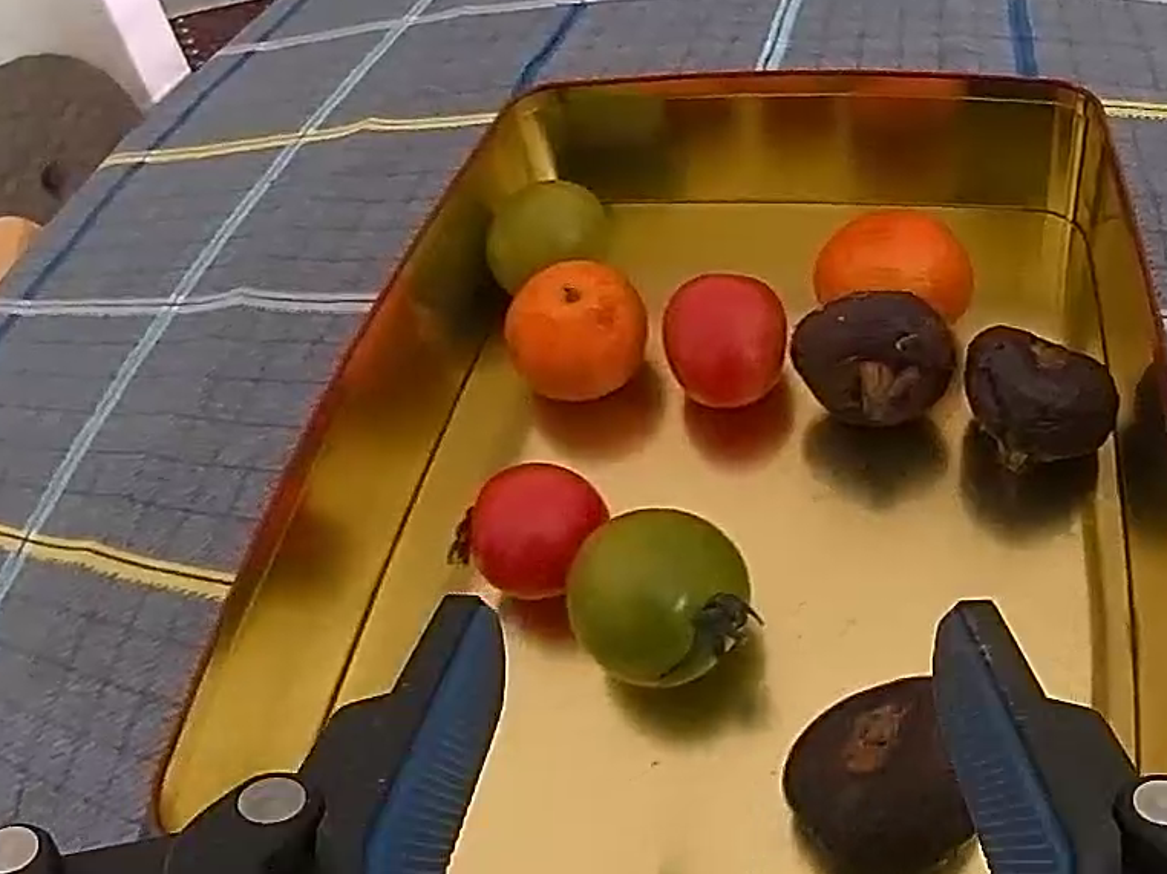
[request] If this photo were mirrored left to right, would the dark brown fruit at column 875, row 360 end up on the left half?
[reply] yes
[request] If the centre marker had to be moved to sit on the dark brown fruit at column 875, row 360, should the marker go left or right?
[reply] right
